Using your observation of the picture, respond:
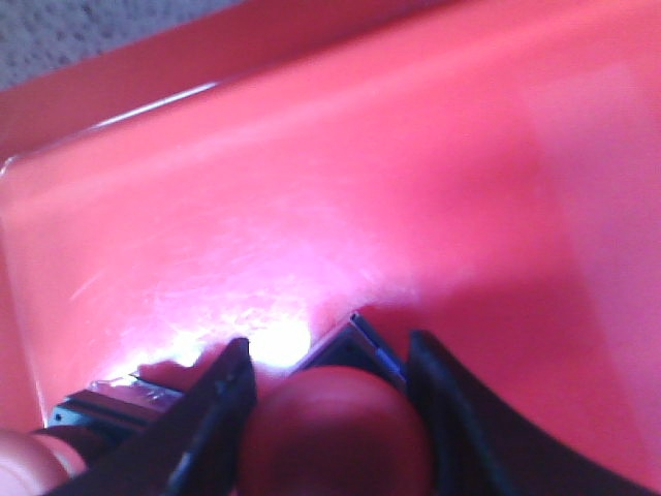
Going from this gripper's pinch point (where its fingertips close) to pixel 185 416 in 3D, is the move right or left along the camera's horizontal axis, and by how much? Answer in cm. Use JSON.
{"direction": "left", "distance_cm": 2.5}

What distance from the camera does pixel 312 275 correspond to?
0.574 ft

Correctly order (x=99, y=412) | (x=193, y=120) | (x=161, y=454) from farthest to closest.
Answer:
(x=193, y=120) > (x=99, y=412) > (x=161, y=454)

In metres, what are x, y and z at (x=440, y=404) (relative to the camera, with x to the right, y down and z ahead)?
(0.019, 0.029, 0.087)

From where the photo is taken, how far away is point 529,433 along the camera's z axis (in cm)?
7.2

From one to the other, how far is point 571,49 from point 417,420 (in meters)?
0.145

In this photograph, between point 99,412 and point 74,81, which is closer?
point 99,412

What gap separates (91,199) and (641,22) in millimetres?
200

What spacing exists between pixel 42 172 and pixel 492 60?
167 mm

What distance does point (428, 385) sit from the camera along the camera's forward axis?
96 millimetres

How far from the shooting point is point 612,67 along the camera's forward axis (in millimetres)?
169

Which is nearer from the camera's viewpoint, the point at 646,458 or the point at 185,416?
the point at 185,416

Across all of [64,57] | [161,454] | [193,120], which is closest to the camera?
[161,454]

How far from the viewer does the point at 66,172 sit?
19.1 centimetres

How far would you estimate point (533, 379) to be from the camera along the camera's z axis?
0.535 ft

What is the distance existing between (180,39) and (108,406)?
0.366 feet

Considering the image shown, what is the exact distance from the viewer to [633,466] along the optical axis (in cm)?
15.7

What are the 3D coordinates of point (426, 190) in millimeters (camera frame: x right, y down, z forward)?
(34, -15, 173)

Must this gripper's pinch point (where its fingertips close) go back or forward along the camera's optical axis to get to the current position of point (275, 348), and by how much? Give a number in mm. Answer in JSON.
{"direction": "forward", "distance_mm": 58}

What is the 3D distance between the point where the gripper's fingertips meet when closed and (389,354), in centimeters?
5.0

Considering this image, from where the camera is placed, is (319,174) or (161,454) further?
(319,174)

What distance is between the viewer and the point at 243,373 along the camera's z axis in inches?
3.86

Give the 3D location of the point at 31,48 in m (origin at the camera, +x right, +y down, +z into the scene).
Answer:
(-0.095, -0.060, 0.165)

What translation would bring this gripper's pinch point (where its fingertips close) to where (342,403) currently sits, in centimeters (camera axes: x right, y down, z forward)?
(0.0, -0.2, -2.6)

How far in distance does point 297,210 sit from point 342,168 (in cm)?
2.1

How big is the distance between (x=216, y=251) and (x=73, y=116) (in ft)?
0.233

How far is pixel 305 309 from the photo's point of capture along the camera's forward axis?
0.174 metres
